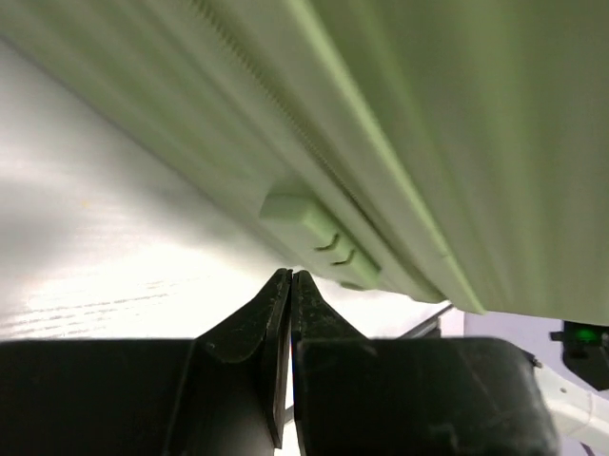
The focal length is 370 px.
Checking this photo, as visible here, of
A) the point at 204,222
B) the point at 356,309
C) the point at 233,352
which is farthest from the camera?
the point at 356,309

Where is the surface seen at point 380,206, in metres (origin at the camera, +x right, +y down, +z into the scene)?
(0.029, -0.011, 0.147)

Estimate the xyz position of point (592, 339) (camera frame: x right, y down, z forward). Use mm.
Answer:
(278, 104, 359)

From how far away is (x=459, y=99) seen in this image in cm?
9.5

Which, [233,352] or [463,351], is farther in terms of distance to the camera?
[233,352]

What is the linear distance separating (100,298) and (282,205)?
97 millimetres

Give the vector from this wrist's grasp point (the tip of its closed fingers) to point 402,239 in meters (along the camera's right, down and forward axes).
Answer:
(0.049, -0.013, 0.020)

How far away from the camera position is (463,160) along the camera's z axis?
0.117m

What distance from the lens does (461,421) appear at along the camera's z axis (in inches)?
1.16

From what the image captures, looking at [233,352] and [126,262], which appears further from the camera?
[126,262]

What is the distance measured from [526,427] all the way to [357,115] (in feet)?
0.288

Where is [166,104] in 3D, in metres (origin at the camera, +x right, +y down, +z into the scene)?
(-0.051, -0.047, 0.136)

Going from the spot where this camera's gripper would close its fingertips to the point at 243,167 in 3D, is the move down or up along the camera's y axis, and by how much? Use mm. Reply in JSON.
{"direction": "up", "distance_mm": 45}

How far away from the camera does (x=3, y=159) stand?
0.463ft

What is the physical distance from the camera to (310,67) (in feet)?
0.293

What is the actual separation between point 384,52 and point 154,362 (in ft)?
0.272

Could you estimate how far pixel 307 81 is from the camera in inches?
3.71

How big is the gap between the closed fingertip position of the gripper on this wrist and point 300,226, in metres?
0.024

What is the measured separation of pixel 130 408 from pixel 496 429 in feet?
0.106

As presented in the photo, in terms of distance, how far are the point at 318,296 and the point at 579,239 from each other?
0.333 ft

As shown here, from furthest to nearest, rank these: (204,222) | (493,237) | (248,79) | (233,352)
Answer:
(204,222) > (493,237) > (248,79) > (233,352)

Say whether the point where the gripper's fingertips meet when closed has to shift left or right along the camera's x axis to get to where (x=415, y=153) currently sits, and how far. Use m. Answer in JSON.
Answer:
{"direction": "right", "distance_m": 0.041}

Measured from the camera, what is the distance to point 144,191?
7.47 inches

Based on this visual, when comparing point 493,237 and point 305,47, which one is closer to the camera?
point 305,47

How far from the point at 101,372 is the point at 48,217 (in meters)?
0.153

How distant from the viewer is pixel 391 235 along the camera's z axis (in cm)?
17.0

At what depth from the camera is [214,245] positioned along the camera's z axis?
230 millimetres
